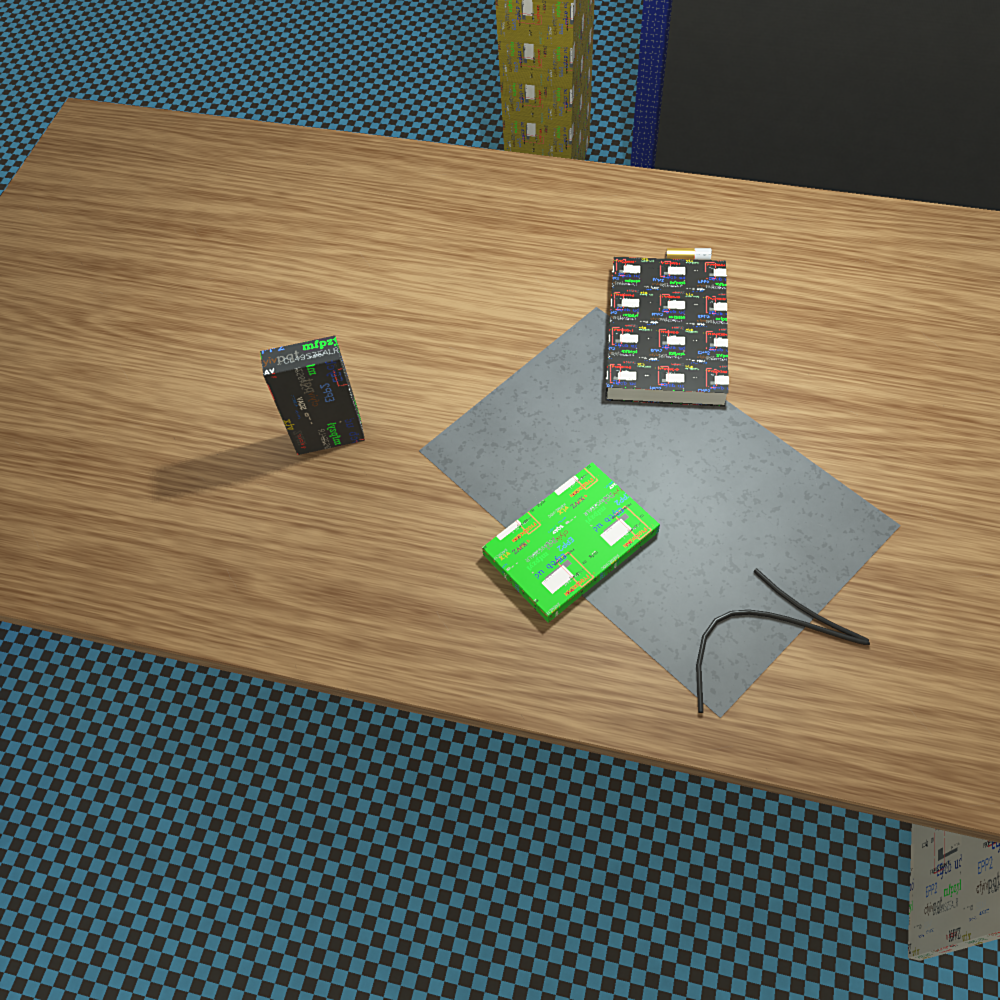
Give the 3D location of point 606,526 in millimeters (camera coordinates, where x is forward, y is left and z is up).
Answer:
(1203, -132, -33)

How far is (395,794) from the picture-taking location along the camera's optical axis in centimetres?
191.2

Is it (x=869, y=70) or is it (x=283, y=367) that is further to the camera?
(x=869, y=70)

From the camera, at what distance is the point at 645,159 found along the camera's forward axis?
2.528m

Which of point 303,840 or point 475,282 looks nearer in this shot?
point 475,282

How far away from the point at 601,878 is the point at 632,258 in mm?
1135

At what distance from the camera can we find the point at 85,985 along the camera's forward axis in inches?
69.62

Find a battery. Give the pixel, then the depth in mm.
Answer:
(688,253), 1432 mm

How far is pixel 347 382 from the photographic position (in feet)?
3.980

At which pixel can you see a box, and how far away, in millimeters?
[313,394], 1207 millimeters

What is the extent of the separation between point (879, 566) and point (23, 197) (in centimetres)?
143.6

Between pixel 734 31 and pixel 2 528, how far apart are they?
1.749 metres

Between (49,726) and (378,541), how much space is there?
118.6cm

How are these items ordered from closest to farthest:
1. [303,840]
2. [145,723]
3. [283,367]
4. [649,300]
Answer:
1. [283,367]
2. [649,300]
3. [303,840]
4. [145,723]

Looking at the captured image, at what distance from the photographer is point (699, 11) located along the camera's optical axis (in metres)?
2.052

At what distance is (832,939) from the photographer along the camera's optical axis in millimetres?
1742

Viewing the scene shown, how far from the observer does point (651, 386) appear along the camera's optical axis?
1296 mm

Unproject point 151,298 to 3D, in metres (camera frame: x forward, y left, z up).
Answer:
(1.466, 0.528, 0.305)

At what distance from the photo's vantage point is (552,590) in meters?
1.164
